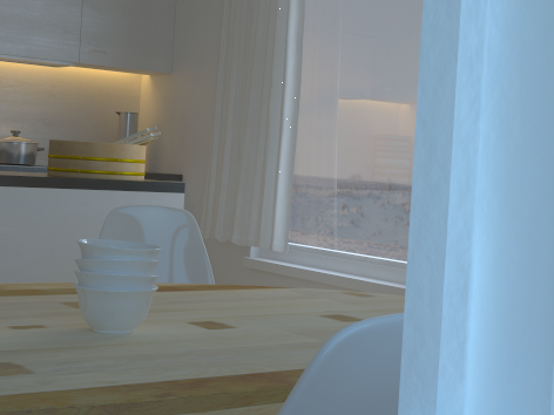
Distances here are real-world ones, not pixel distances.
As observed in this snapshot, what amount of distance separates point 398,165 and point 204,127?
5.17 feet

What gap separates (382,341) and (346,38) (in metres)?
4.12

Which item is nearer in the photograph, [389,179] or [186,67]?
[389,179]

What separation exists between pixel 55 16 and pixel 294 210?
1764 mm

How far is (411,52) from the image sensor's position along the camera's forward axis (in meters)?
4.66

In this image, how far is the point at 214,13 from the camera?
5879 millimetres

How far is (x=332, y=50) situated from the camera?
5.13m

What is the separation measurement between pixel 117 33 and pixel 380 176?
6.74 ft

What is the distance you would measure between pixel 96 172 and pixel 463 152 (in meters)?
3.81

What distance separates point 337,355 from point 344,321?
114 cm

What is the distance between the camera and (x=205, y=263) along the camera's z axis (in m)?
3.11

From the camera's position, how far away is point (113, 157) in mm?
3970

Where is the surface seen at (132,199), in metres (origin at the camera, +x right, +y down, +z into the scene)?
(-0.54, -0.03, 3.93)

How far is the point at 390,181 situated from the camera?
4.76 meters

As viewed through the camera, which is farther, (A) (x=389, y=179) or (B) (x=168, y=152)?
(B) (x=168, y=152)

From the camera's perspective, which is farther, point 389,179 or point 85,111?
point 85,111

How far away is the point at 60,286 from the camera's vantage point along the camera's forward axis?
2473 millimetres

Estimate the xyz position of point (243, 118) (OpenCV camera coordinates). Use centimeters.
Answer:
(-17, -46, 540)

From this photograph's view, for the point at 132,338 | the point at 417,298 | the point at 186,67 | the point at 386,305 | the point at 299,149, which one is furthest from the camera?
the point at 186,67

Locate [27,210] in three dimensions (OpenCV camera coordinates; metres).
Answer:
(-0.88, 0.01, 3.70)

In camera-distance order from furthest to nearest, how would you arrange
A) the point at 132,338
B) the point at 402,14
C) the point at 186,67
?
1. the point at 186,67
2. the point at 402,14
3. the point at 132,338

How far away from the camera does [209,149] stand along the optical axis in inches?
232

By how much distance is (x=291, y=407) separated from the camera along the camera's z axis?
103 cm
